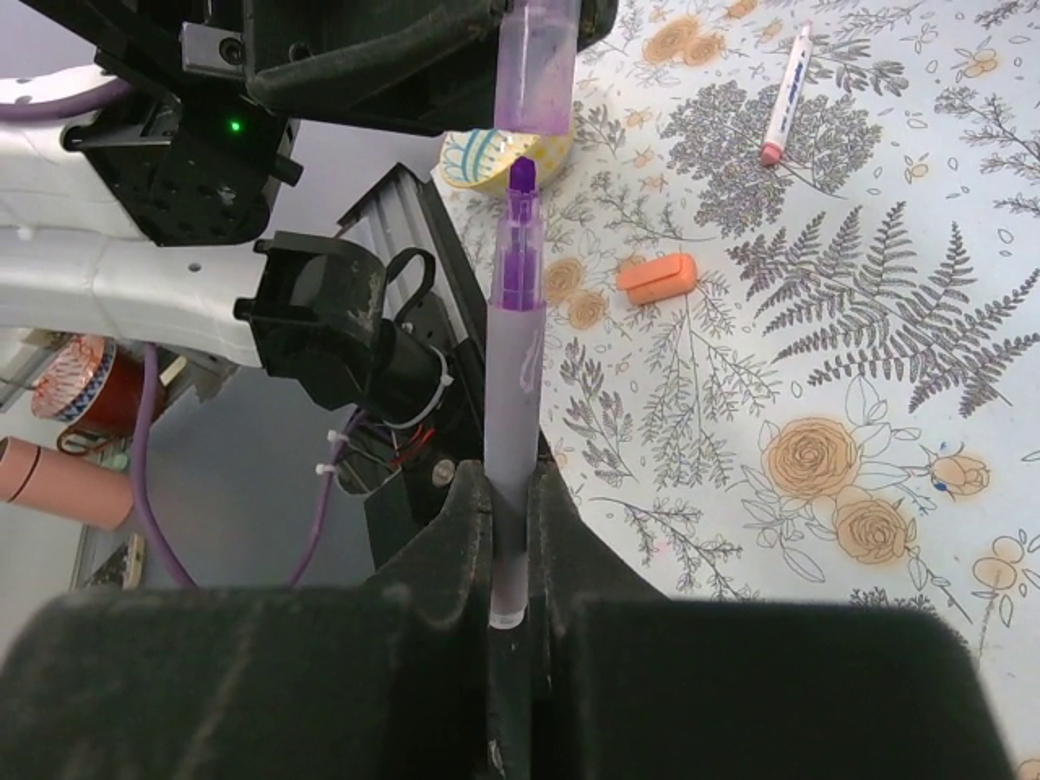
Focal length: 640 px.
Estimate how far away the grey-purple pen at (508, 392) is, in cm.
12.1
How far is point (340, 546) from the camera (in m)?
0.462
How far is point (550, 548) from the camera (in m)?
0.093
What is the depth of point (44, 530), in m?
0.826
